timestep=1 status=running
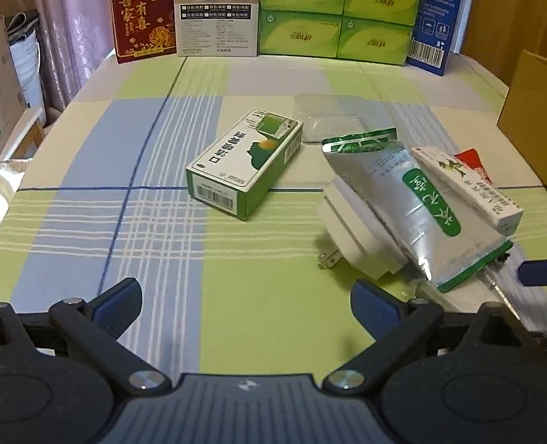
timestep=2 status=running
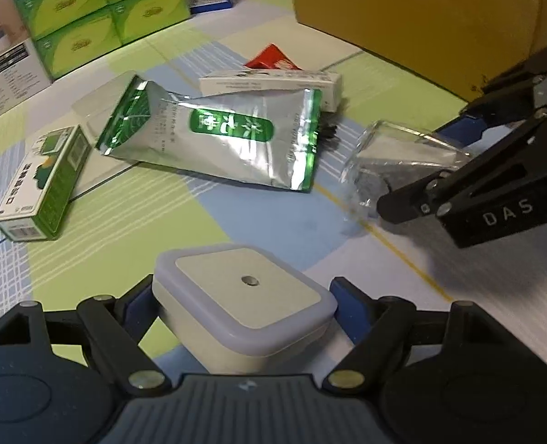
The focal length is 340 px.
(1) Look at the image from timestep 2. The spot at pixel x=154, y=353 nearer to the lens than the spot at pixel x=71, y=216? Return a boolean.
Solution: True
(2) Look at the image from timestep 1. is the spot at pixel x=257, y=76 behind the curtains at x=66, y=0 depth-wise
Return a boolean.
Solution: False
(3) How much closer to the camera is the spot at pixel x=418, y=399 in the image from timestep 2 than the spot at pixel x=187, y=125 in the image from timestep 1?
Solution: 11.8 in.
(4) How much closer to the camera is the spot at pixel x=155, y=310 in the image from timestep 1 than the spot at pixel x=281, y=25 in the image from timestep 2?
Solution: 8.8 in.
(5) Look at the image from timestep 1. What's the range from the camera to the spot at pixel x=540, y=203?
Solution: 12.4 in.
